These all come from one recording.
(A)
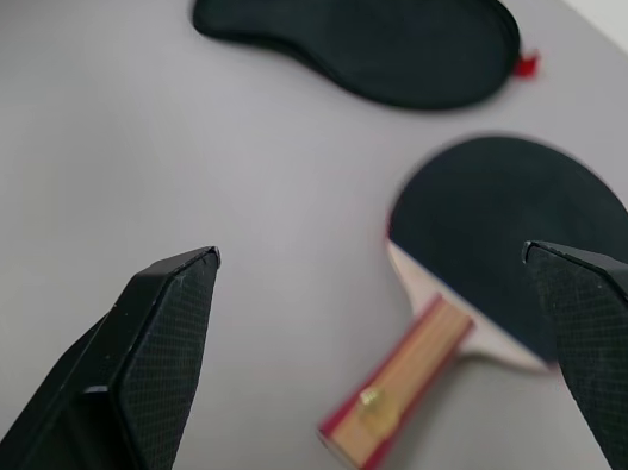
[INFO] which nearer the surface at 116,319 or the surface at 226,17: surface at 116,319
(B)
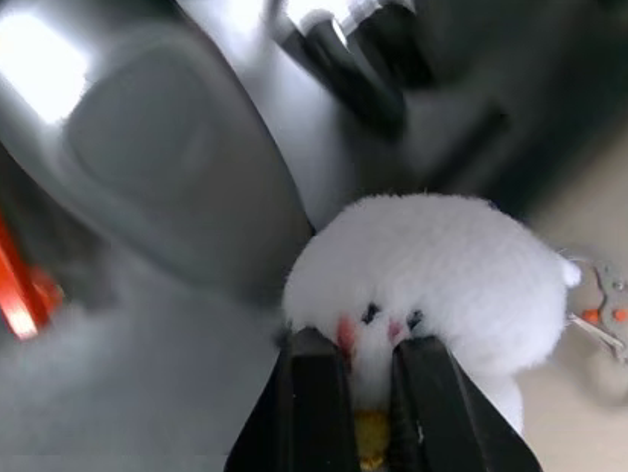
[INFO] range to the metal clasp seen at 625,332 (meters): 0.142
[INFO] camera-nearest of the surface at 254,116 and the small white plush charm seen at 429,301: small white plush charm seen at 429,301
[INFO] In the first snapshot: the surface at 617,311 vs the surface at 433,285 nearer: surface at 617,311
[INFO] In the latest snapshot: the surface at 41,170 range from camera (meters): 0.220
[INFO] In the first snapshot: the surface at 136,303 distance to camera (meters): 0.074
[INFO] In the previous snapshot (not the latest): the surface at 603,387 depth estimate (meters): 0.077
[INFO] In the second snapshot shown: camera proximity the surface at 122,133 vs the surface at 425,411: surface at 425,411
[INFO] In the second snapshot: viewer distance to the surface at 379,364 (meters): 0.084
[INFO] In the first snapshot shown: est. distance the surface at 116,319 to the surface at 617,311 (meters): 0.077
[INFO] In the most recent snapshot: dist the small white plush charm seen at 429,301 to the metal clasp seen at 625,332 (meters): 0.079
